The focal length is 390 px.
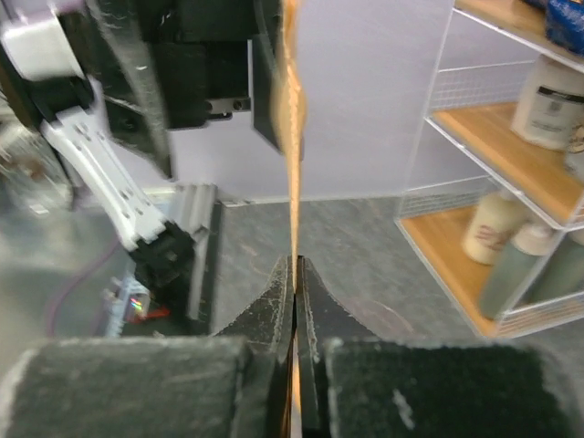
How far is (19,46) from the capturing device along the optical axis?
42.5 centimetres

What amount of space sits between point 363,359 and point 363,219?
0.799m

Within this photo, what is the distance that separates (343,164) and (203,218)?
329 millimetres

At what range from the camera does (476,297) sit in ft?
2.133

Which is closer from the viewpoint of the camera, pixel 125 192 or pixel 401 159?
pixel 125 192

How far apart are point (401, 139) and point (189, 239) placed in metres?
0.504

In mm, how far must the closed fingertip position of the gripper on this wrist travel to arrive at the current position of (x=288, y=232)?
642

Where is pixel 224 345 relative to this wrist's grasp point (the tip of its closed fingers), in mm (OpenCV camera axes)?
(-7, -7, -115)

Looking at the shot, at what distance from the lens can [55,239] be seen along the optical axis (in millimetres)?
771

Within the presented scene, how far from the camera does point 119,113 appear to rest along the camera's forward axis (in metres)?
0.215

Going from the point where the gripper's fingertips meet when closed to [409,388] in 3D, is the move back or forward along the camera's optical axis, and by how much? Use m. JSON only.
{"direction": "back", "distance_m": 0.119}

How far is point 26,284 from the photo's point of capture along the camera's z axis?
27.08 inches

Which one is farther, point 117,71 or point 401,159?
point 401,159

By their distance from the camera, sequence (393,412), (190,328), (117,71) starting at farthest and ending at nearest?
(190,328), (117,71), (393,412)

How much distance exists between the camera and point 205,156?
0.855 metres

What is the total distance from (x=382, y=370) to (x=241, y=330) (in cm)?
5.2

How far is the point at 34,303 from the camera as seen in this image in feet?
2.155

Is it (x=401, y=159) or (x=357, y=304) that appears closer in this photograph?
(x=357, y=304)

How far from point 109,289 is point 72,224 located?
0.706 ft

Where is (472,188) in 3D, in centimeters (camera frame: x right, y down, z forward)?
(39.2, -6.7, 84.3)

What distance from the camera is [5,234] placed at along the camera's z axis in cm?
78.3

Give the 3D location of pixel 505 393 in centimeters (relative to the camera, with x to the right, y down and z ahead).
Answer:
(1.7, 1.4, 3.0)

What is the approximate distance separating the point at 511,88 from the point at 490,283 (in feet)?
1.119

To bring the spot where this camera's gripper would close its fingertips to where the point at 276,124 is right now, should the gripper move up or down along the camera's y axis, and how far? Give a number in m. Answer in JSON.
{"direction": "up", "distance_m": 0.070}

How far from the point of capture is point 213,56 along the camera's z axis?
237 mm

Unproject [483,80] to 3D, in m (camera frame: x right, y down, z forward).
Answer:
(0.320, -0.231, 0.647)

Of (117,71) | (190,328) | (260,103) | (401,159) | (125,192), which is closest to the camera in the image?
(117,71)
